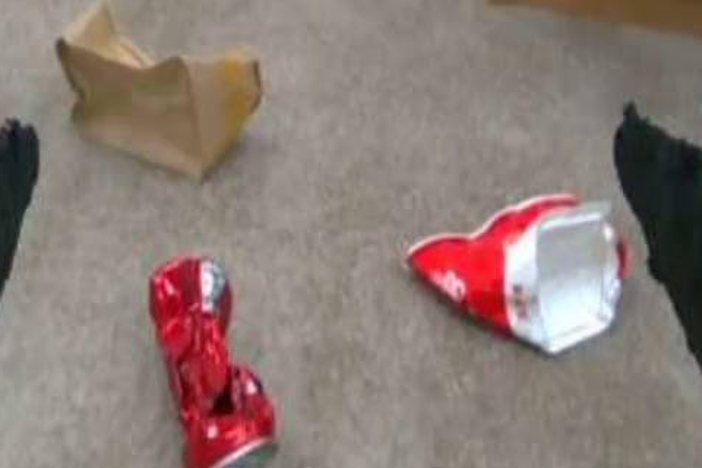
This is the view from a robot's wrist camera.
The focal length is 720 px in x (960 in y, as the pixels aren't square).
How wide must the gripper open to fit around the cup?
Just about 127 mm.

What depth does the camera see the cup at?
The depth is 500 mm.

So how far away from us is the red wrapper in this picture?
I'd say 414 mm.

